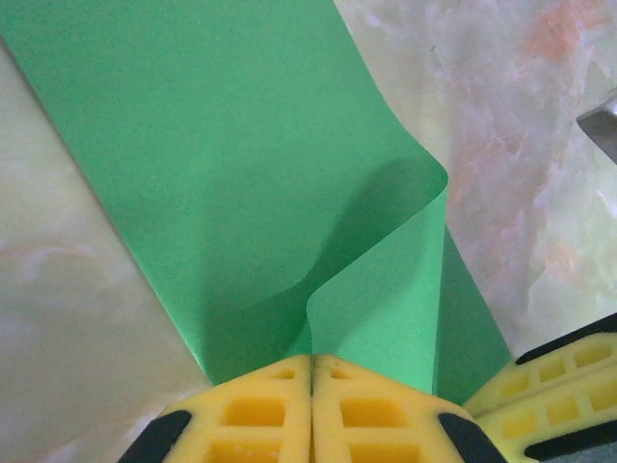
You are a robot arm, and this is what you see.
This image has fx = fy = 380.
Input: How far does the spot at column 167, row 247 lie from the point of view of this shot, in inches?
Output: 3.6 in.
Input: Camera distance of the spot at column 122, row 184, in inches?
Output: 3.5 in.
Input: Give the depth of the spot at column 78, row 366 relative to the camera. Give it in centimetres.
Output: 7.8 cm.
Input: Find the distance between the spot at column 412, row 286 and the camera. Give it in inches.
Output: 4.9 in.
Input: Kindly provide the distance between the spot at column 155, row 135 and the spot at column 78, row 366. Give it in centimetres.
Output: 5.5 cm.
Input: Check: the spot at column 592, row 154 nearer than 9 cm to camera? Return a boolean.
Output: False
